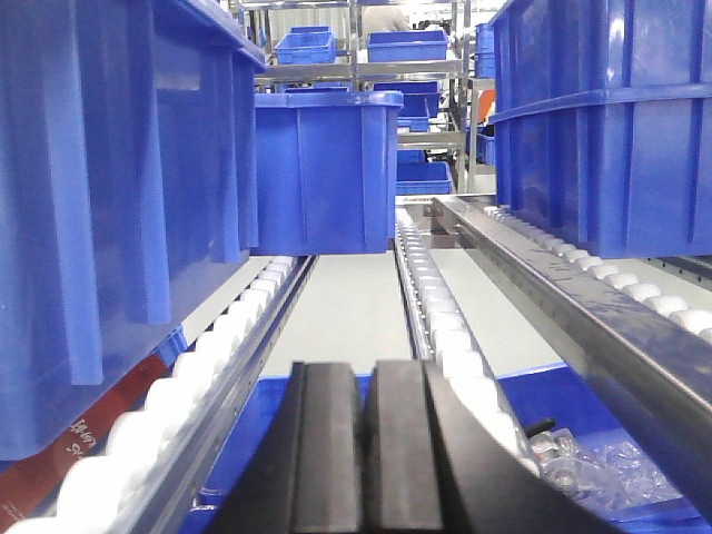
Relative to the camera, the spot at pixel column 640, row 108 sits at a depth of fifty-four centimetres.
When the spot at pixel column 100, row 468 and the spot at pixel column 185, row 31 are compared by distance to the camera, the closer is the spot at pixel column 100, row 468.
In camera coordinates, the spot at pixel column 141, row 145 has a depth of twenty-six centimetres.
Measured from the camera, the spot at pixel column 175, row 454 is twenty-six centimetres away.
